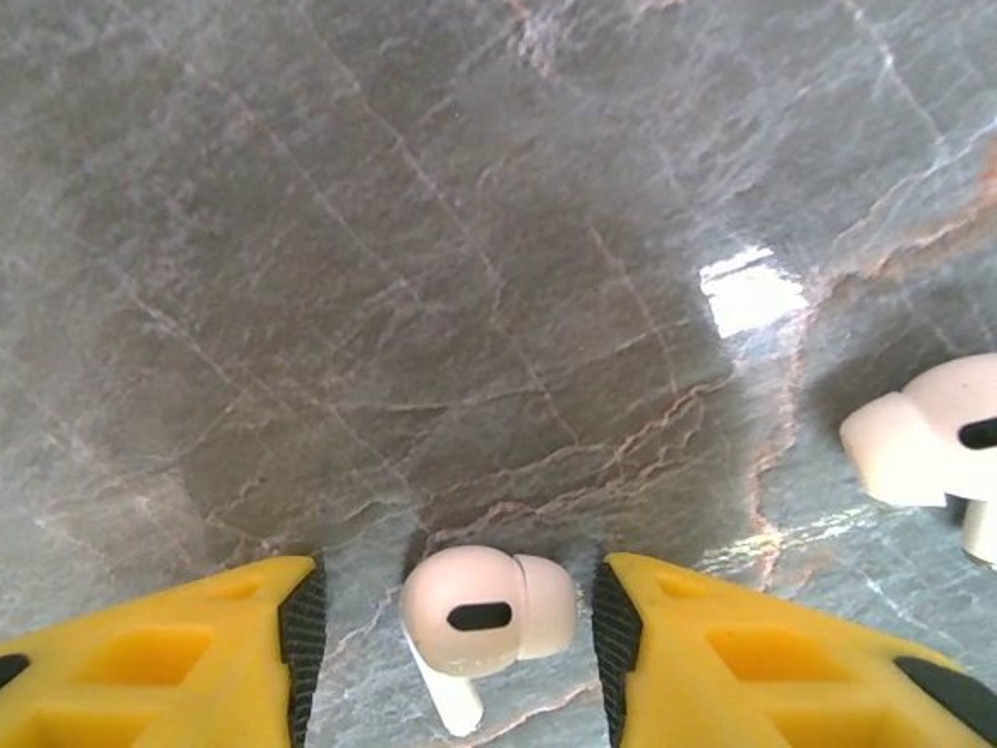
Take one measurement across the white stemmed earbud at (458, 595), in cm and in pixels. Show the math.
Actual span ≈ 1.6 cm
Edges: (427, 560), (514, 659)
Span in pixels = √((514 − 427)² + (659 − 560)²) = 132 px
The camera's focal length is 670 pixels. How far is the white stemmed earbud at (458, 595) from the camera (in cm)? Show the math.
Distance from the camera = focal length × actual span ÷ span in pixels = 670 × 1.6 ÷ 132 = 8.1 cm
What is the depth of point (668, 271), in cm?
7.3
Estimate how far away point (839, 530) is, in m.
0.088
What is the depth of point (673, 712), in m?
0.061
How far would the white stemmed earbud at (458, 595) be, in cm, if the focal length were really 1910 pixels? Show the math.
Distance from the camera = focal length × actual span ÷ span in pixels = 1910 × 1.6 ÷ 132 = 23.2 cm
